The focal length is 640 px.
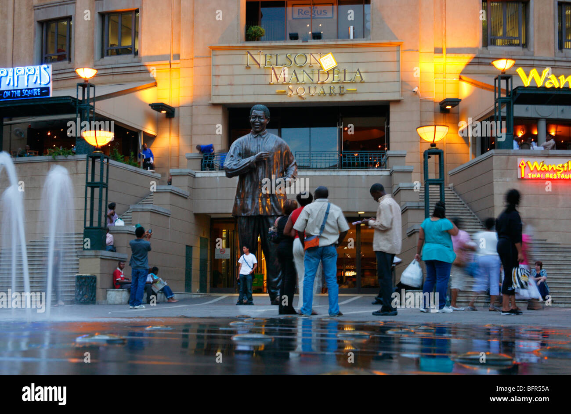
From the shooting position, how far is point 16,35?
32344 mm

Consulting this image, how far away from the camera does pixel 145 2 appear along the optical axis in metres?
30.4

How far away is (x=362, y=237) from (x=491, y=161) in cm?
730

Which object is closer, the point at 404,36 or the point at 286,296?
the point at 286,296

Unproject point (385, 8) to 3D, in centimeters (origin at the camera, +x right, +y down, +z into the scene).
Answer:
(447, -884, 2856)

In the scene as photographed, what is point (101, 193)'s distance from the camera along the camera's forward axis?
1781cm

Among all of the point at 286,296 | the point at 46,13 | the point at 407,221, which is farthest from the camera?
the point at 46,13

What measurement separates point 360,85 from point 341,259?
7690mm

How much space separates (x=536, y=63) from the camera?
2866cm

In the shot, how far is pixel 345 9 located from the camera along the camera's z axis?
1180 inches

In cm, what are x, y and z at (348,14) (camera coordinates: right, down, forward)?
(292, -897, 2989)

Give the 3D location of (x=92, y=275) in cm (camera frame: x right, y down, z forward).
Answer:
(-498, 177, 1658)

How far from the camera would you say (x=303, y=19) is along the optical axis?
3014 cm

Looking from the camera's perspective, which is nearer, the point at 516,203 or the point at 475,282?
the point at 516,203

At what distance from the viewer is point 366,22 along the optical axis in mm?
29484

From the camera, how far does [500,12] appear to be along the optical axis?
96.3 feet

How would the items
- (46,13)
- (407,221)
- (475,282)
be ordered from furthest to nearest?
(46,13), (407,221), (475,282)

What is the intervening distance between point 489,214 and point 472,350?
16998 millimetres

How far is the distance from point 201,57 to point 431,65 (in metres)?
10.4

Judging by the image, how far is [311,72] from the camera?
2834cm

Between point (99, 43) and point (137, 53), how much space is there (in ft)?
6.96

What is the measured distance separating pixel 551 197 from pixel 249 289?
1137 centimetres

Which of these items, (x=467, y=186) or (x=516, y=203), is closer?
(x=516, y=203)
